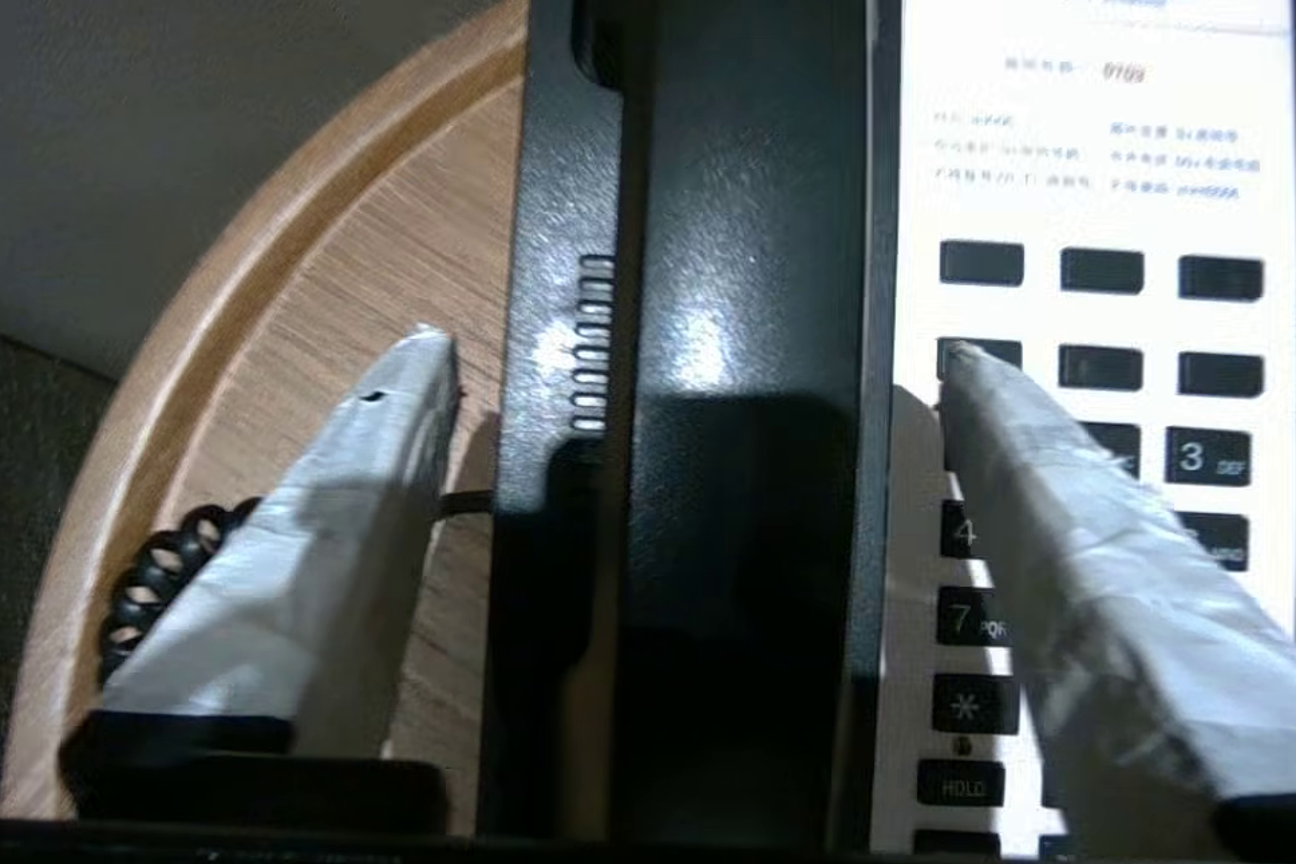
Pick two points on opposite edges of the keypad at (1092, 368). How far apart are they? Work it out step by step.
Real span ≈ 1.5 cm
Edges: (1059, 368), (1142, 368)
Span in the image = 1142 - 1059 = 83 px
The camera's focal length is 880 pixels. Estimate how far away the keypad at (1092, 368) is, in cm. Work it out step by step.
Distance from the camera = focal length * real span / span in the image = 880 * 1.5 / 83 = 15.9 cm
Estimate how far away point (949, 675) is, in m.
0.16
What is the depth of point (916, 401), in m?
0.16
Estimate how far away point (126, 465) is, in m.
0.19
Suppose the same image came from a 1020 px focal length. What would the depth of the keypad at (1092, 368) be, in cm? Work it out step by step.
Distance from the camera = focal length * real span / span in the image = 1020 * 1.5 / 83 = 18.4 cm
